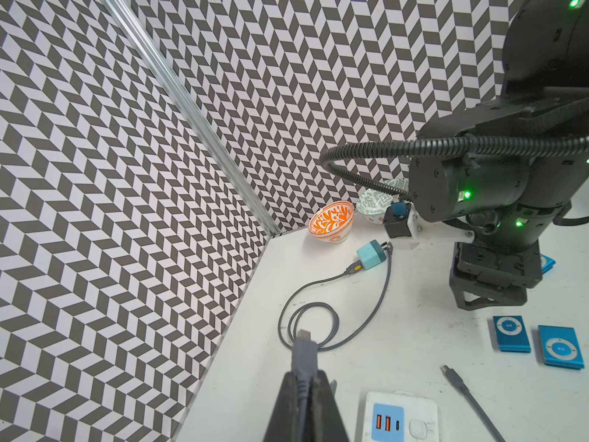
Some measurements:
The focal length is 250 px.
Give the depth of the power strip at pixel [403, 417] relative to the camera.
Somewhere near 27.0 centimeters.

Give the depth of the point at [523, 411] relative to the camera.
Somewhere near 23.7 centimeters.

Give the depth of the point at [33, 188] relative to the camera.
Somewhere near 37.0 centimeters.

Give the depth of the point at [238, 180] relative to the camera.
Somewhere near 73.4 centimeters.

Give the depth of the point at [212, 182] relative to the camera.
Somewhere near 67.4 centimeters.

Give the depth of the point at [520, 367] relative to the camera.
Somewhere near 26.3 centimeters.

